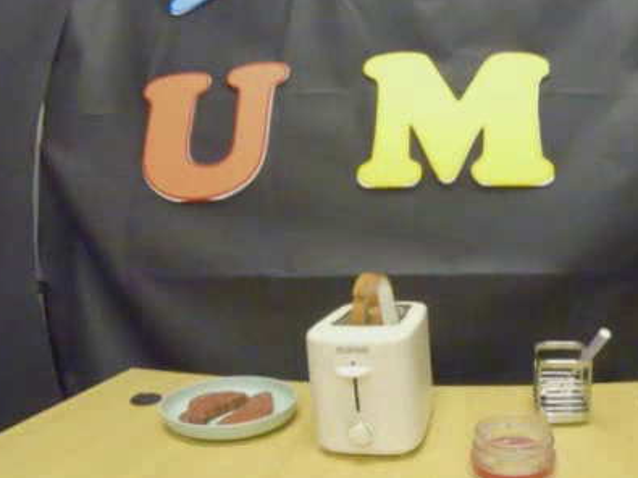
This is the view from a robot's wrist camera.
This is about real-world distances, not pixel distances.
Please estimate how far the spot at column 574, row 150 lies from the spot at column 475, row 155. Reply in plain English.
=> The Euclidean distance from the spot at column 574, row 150 to the spot at column 475, row 155 measures 0.176 metres.
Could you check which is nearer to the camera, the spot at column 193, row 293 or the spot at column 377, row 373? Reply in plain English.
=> Of the spot at column 193, row 293 and the spot at column 377, row 373, the shallower in depth is the spot at column 377, row 373.
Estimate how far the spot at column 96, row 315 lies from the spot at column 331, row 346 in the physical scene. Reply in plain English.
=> The distance from the spot at column 331, row 346 to the spot at column 96, row 315 is 0.753 metres.
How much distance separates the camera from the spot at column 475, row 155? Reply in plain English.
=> Looking through the camera, the spot at column 475, row 155 is about 0.895 metres away.
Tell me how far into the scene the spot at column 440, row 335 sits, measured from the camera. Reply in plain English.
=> The camera's distance to the spot at column 440, row 335 comes out to 0.870 metres.
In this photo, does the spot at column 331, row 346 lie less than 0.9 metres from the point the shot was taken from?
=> yes
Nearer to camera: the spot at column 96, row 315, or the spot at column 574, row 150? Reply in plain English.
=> Comparing the spot at column 96, row 315 and the spot at column 574, row 150, the smaller distance from the camera belongs to the spot at column 574, row 150.
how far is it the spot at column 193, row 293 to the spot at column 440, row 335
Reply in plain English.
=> Taking depth into account, the spot at column 193, row 293 and the spot at column 440, row 335 are 0.479 metres apart.
